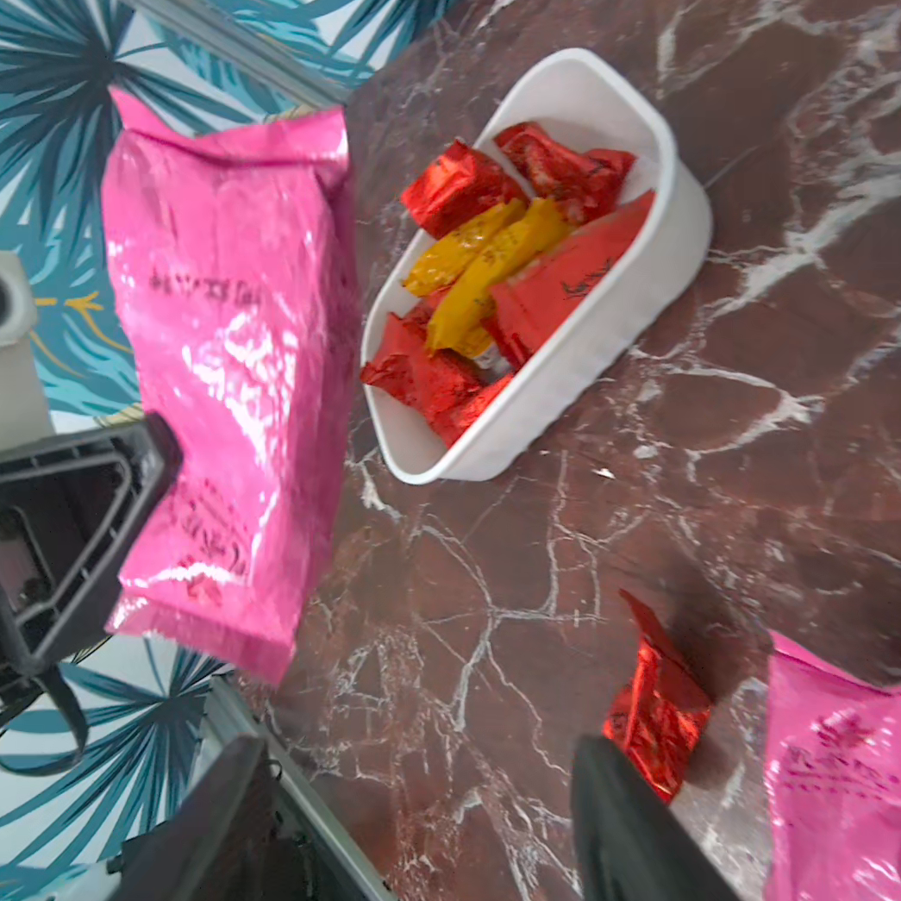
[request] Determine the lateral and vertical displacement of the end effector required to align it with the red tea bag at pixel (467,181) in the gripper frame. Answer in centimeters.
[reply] Aligning the claw with the red tea bag at pixel (467,181) in gripper coordinates takes 3.0 centimeters right and 5.7 centimeters up.
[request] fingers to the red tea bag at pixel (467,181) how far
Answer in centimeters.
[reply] The straight-line distance between the gripper tips and the red tea bag at pixel (467,181) is 33.9 centimeters.
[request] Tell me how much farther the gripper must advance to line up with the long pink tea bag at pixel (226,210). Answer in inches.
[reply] In the gripper's forward direction, the gap from the tips to the long pink tea bag at pixel (226,210) measures 2.5 inches.
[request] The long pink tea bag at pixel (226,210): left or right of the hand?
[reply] Relative to the end effector, the long pink tea bag at pixel (226,210) falls on the left.
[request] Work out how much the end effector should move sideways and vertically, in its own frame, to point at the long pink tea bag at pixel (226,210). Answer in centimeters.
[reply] To center the long pink tea bag at pixel (226,210) on the tool axis, the gripper moves 4.0 centimeters left and 7.3 centimeters up.
